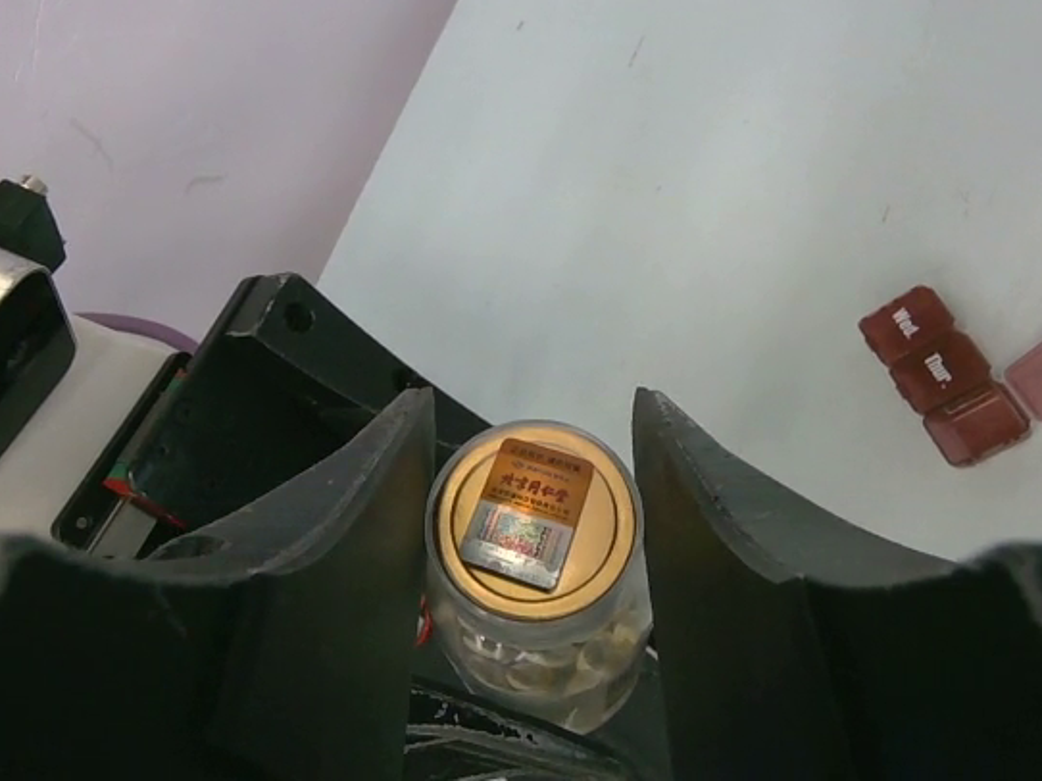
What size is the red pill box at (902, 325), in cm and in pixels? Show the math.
Real span ≈ 4.1 cm
Edge pixels: (868, 346), (943, 302)
Span in pixels = √((943 − 868)² + (346 − 302)²) = 87 px
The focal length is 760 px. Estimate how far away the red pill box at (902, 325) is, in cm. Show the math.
Distance = focal length × real span / span in pixels = 760 × 4.1 / 87 = 35.8 cm
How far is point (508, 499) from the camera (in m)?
0.124
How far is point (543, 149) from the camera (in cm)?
59.8
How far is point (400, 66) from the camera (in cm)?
76.4
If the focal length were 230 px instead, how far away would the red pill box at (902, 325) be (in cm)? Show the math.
Distance = focal length × real span / span in pixels = 230 × 4.1 / 87 = 10.8 cm
